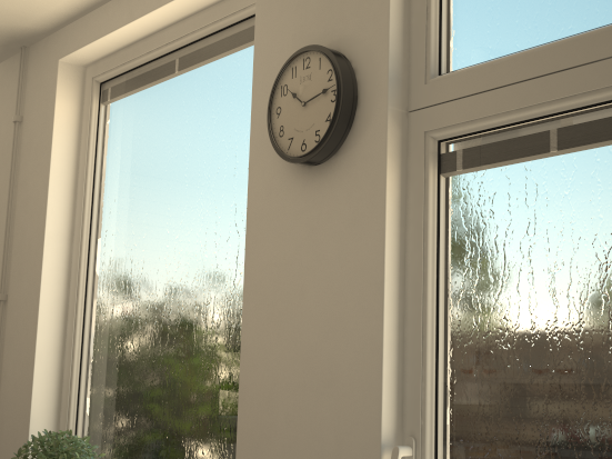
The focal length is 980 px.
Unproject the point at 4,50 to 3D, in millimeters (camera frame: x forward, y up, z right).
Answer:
(4994, 892, -1496)

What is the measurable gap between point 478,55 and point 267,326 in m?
1.07

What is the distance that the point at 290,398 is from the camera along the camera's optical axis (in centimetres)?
299

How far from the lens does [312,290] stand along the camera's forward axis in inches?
117

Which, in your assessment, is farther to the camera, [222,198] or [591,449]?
[222,198]

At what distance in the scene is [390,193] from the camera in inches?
110

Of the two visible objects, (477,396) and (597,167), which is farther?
(477,396)

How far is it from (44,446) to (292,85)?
73.8 inches

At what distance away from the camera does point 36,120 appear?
15.6 ft

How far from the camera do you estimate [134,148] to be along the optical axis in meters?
4.32

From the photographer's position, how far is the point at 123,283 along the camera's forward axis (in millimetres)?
4240

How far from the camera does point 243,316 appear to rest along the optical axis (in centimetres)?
323

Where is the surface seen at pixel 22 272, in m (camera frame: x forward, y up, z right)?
(4.63, -0.20, -1.30)

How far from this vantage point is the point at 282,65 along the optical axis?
324 centimetres

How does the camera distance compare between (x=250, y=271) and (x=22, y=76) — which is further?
(x=22, y=76)

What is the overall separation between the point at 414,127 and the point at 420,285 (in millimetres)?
461

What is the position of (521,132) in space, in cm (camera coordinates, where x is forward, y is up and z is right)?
(256, 25, 57)

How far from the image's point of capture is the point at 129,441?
404cm

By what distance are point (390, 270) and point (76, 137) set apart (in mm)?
2366

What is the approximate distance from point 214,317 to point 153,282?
19.0 inches

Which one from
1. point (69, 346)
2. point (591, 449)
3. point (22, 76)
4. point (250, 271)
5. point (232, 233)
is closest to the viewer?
point (591, 449)

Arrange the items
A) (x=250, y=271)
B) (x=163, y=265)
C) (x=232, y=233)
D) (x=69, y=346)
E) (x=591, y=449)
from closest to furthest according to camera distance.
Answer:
1. (x=591, y=449)
2. (x=250, y=271)
3. (x=232, y=233)
4. (x=163, y=265)
5. (x=69, y=346)

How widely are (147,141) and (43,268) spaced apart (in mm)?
777
